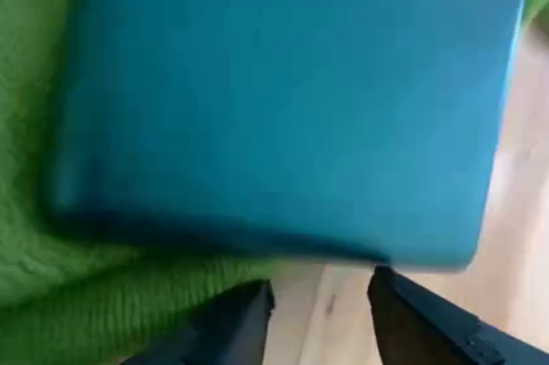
Taken left-right from the claw, the green cloth at (8, 296) is located 6.4 cm to the left.
